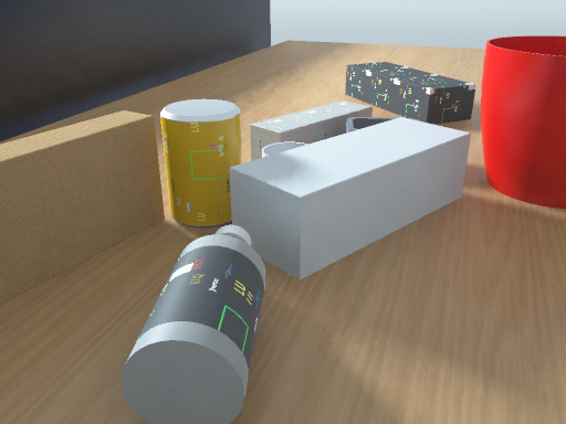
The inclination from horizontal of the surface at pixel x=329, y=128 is 90 degrees.
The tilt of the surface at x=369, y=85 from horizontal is 90 degrees.
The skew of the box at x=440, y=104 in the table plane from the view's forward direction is 24 degrees.
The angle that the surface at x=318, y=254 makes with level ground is 90 degrees.
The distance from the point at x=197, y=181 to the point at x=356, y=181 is 0.15 m.
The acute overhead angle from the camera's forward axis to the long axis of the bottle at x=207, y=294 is 4 degrees.
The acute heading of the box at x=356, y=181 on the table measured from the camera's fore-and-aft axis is 47 degrees.
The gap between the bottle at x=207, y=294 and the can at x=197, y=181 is 0.08 m.
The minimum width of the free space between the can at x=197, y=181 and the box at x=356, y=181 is 0.03 m.
